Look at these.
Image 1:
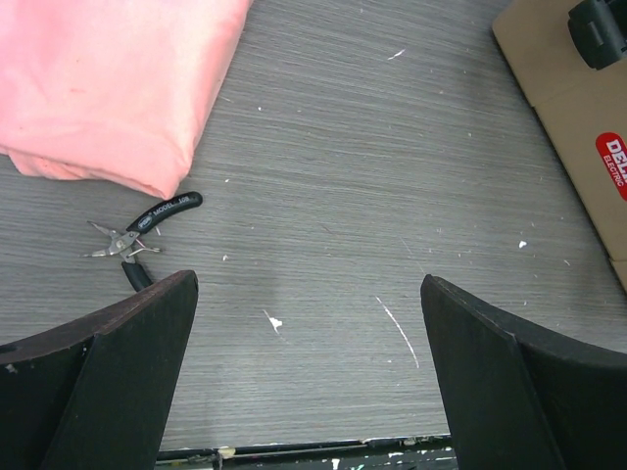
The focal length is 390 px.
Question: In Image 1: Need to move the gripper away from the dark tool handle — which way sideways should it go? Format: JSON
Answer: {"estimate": "right"}

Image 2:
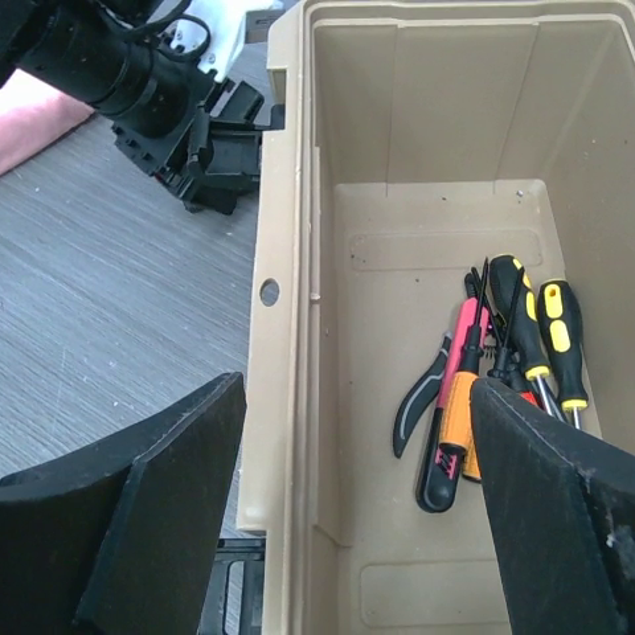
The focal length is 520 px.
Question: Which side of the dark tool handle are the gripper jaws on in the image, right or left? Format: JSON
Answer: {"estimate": "left"}

